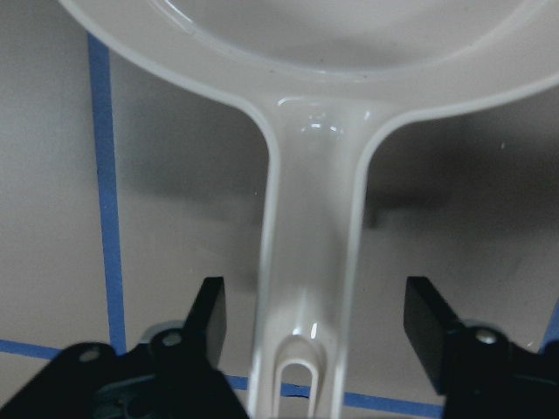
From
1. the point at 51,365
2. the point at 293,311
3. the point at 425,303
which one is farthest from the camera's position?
the point at 293,311

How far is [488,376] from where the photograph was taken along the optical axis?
0.303 feet

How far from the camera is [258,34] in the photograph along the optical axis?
171 millimetres

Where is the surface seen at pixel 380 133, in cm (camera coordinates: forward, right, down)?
(15.1, 3.6, -2.8)

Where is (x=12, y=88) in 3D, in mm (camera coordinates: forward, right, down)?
(201, -135, -60)

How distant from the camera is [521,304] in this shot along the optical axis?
200 millimetres

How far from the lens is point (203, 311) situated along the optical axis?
4.52 inches

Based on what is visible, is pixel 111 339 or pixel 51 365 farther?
pixel 111 339

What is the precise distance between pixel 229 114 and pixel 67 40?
3.35 inches

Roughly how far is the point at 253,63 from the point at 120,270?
0.131 m

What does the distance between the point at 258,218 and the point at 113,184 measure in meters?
0.078

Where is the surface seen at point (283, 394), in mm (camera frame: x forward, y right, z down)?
(229, 0, 106)

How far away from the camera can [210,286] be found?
0.421 feet

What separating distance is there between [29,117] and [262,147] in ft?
0.394

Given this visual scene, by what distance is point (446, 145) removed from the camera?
0.185m

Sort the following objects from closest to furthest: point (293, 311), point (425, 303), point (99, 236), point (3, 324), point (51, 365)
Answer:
1. point (51, 365)
2. point (425, 303)
3. point (293, 311)
4. point (99, 236)
5. point (3, 324)

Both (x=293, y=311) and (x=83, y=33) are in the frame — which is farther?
(x=83, y=33)

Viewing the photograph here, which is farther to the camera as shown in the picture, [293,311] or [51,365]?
[293,311]

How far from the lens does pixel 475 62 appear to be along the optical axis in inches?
6.27

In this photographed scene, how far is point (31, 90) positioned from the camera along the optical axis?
0.657 feet

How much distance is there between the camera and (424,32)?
6.52 inches

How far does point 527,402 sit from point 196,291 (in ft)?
0.540
